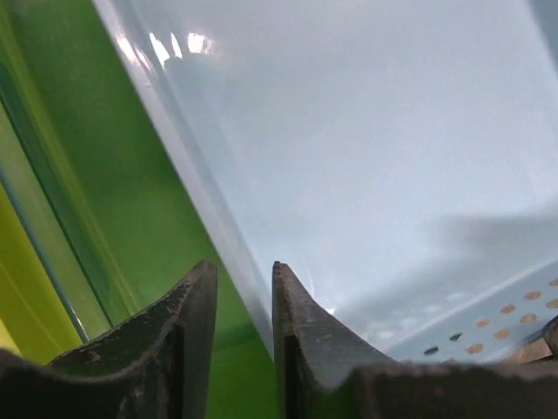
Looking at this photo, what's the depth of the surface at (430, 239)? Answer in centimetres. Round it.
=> Roughly 30 centimetres from the viewpoint.
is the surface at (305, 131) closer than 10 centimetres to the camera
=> No.
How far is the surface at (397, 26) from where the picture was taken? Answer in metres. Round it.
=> Its depth is about 0.29 metres.
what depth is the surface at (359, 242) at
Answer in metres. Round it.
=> It's about 0.29 metres away.
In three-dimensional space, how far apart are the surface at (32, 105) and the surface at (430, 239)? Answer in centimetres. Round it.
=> Best guess: 26 centimetres.
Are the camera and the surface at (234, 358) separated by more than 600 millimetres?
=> No.
